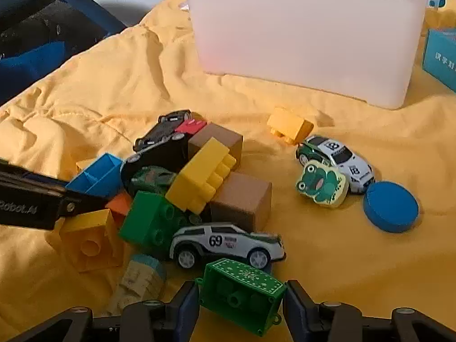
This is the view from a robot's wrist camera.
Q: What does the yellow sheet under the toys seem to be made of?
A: It seems to be made of fabric.
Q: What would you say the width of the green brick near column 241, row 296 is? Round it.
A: 4 cm
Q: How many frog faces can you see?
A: One frog face.
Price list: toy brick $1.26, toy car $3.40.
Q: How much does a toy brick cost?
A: $1.26
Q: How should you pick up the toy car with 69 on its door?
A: Grip its sides gently.
